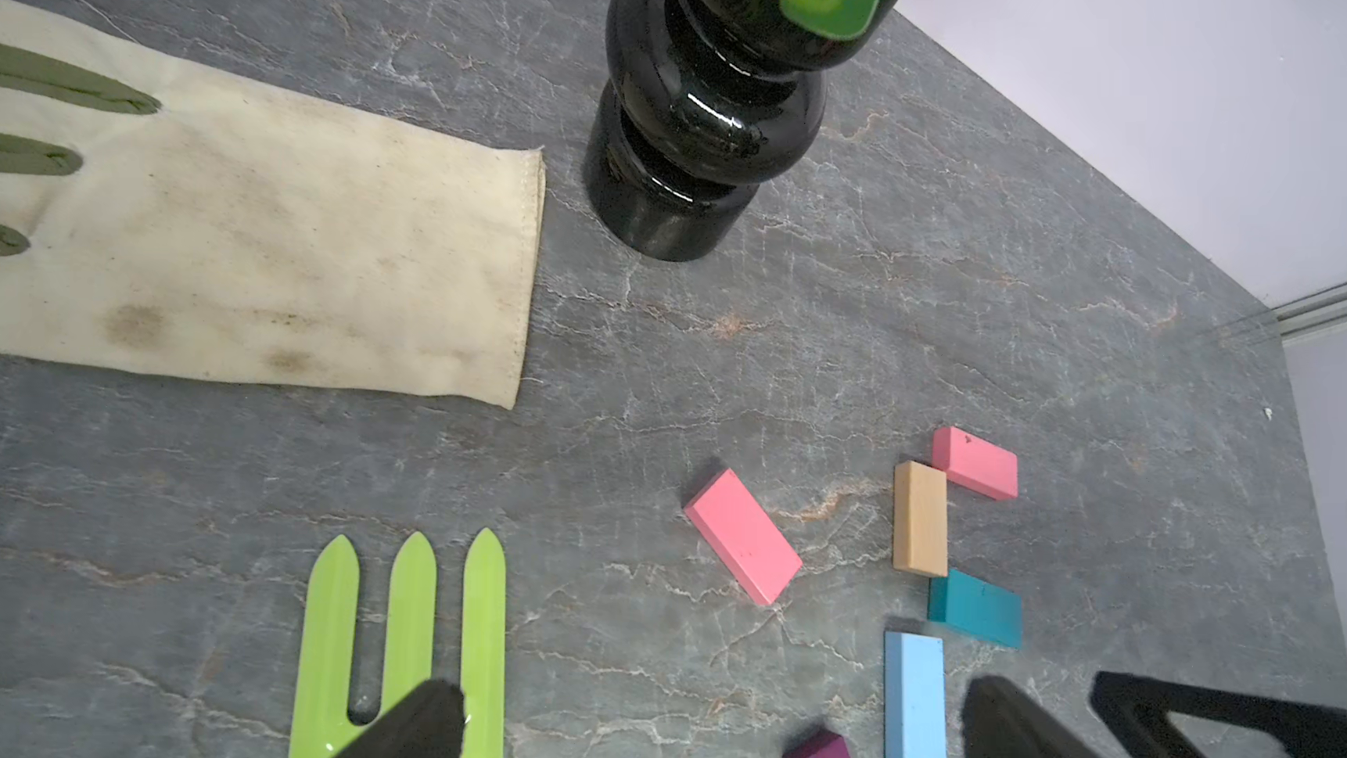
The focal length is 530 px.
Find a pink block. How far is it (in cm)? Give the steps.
Pixel: (723, 511)
Edges: (705, 487), (783, 588)
Size in the image = √((783 - 705)² + (588 - 487)²) = 128 px
Real size ≈ 6.1 cm
Depth = focal length · real size / size in the image = 530 · 6.1 / 128 = 25.3 cm
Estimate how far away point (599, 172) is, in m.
0.275
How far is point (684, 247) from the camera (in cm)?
29.3
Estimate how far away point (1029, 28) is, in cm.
46.4
